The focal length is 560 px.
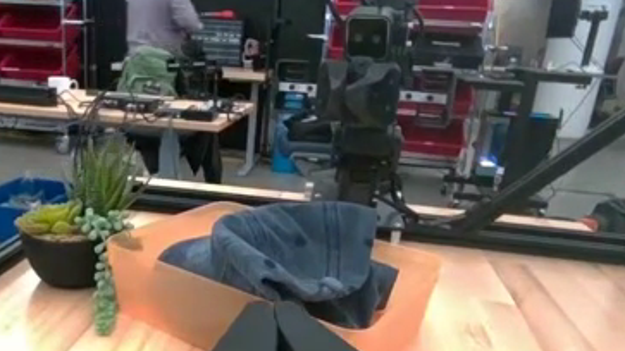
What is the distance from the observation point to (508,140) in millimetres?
3810

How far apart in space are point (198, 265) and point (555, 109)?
3.937 m

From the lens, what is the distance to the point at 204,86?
2.638 m

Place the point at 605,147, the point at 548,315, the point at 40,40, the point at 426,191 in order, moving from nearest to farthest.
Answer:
the point at 548,315
the point at 605,147
the point at 426,191
the point at 40,40

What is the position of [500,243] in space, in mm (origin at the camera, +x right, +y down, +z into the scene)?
(241, 91, 771)

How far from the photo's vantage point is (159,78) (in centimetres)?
283.9

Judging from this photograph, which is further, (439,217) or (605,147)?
(439,217)

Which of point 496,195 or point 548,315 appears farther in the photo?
point 496,195

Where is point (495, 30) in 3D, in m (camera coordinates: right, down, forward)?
(1.159, -0.934, 3.976)

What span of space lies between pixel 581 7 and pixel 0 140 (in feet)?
13.953

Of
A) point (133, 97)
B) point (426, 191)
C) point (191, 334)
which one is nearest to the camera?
point (191, 334)

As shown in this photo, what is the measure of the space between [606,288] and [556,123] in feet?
10.995

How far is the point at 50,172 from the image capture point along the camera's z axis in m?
3.541

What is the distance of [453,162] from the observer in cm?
389.7

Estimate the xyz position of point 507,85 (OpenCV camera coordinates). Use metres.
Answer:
(1.189, -0.551, 3.791)

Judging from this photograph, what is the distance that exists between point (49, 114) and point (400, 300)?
195.0cm

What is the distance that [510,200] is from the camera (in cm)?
76.8

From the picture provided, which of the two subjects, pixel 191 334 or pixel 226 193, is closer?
pixel 191 334

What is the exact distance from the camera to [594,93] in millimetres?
3942

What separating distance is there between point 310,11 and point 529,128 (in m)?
1.999

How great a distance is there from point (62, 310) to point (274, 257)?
0.201 meters

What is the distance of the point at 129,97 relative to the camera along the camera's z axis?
2425 millimetres

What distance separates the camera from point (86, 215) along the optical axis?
50.2 cm
